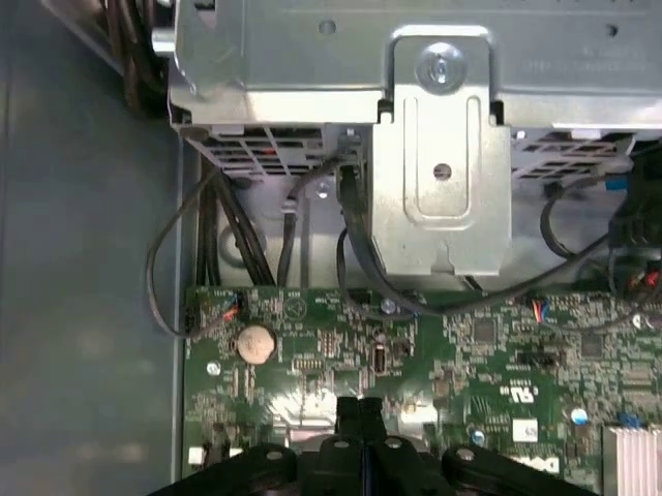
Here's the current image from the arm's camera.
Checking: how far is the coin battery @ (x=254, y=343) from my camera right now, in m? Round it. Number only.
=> 0.22
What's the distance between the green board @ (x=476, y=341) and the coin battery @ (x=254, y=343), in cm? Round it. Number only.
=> 12
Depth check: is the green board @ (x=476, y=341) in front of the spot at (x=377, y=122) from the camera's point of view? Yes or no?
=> No.
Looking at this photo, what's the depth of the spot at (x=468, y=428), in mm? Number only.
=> 219
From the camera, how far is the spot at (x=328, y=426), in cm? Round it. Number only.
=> 22
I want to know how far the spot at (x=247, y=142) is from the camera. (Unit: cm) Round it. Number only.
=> 17
